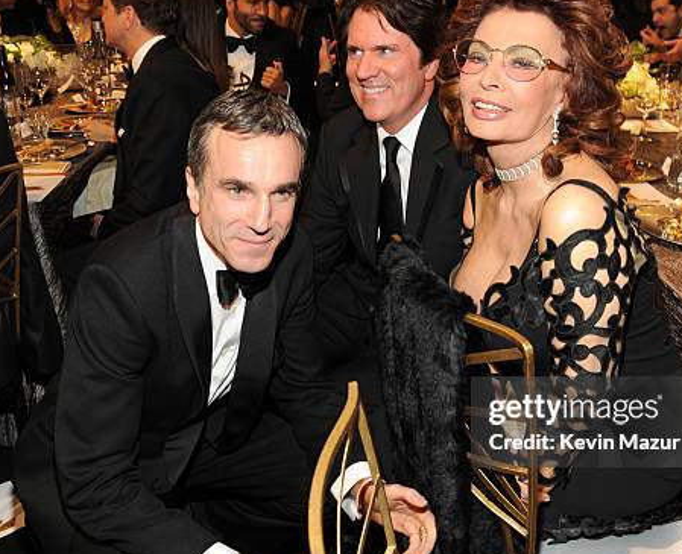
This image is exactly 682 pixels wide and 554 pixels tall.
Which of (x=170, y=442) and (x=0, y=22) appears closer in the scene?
(x=170, y=442)

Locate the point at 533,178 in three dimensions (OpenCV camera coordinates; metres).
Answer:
(0.44, -0.23, 1.80)

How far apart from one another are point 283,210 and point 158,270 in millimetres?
291

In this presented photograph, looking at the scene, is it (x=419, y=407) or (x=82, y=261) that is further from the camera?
(x=82, y=261)

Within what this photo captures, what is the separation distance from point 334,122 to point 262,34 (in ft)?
7.81

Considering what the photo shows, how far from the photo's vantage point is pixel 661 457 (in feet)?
5.68

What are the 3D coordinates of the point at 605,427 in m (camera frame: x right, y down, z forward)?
(0.57, 0.33, 1.69)

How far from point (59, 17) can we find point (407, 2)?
4654 mm

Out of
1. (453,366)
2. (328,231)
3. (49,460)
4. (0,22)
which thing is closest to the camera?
(453,366)

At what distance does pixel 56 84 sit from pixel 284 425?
3.23 m

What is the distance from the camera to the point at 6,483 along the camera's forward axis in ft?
9.21

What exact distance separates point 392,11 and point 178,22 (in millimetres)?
1506

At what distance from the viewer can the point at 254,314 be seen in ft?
6.05

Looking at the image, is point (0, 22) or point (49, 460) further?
point (0, 22)

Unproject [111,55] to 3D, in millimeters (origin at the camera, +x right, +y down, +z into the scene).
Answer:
(-1390, -1347, 4969)

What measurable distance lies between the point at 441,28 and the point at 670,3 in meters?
4.20

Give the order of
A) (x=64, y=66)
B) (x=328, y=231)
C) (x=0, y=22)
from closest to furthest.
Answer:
(x=328, y=231) → (x=64, y=66) → (x=0, y=22)

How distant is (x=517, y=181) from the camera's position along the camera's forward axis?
1849mm

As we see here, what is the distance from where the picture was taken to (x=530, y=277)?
65.6 inches

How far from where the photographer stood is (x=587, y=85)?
172 centimetres

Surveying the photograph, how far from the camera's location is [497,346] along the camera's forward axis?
172cm

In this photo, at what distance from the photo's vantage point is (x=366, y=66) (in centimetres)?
244

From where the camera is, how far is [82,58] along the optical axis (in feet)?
15.0
